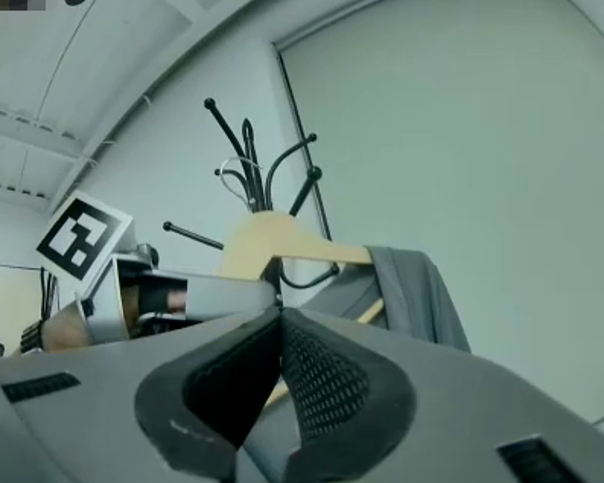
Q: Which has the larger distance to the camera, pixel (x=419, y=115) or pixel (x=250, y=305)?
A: pixel (x=419, y=115)
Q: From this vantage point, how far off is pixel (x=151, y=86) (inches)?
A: 45
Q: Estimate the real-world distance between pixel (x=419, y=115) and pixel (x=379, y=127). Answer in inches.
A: 6
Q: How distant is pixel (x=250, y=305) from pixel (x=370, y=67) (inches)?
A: 41
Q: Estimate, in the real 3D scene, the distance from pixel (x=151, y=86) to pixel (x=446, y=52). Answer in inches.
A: 69
